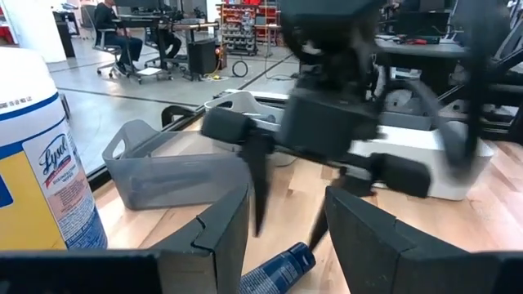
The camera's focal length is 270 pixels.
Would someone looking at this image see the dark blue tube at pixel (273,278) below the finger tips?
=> Yes.
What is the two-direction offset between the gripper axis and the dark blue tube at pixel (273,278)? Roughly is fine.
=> It needs 0.00 meters left and 0.14 meters down.
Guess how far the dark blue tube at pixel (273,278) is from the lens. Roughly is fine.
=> 0.25 meters, roughly.
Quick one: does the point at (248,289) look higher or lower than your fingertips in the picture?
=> The point at (248,289) is lower in the picture.
